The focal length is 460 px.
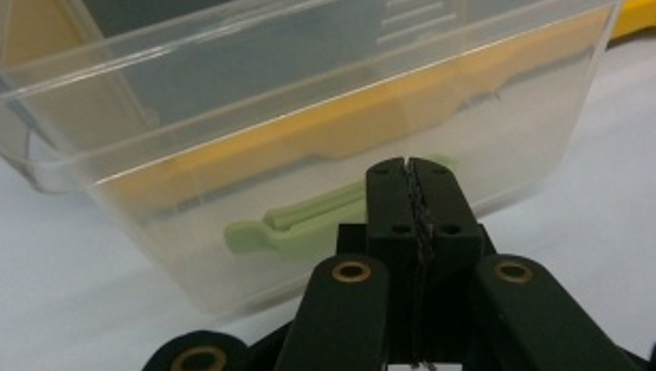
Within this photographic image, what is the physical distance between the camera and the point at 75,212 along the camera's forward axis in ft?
0.61

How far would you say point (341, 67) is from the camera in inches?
3.64

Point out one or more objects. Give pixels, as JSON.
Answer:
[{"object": "clear bin", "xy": [263, 109]}]

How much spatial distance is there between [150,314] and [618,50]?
22.4 centimetres

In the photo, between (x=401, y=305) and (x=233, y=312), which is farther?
(x=233, y=312)

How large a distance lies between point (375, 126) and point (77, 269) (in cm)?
12.3

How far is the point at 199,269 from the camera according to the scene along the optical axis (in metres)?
0.13

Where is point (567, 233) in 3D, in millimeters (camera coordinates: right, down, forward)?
(80, 16, 148)

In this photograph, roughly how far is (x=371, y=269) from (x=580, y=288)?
9.6 centimetres

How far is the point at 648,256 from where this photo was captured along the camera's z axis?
13.9 cm

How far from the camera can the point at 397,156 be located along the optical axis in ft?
0.36

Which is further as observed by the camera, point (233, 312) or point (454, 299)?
point (233, 312)

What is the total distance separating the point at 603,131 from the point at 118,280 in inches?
7.40

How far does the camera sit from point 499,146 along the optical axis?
5.50 inches

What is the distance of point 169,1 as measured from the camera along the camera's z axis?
0.14m

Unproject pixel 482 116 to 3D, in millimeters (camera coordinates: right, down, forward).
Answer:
(43, -20, 127)

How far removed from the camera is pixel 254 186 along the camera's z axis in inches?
4.50

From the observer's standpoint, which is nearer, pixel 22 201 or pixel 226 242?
pixel 226 242
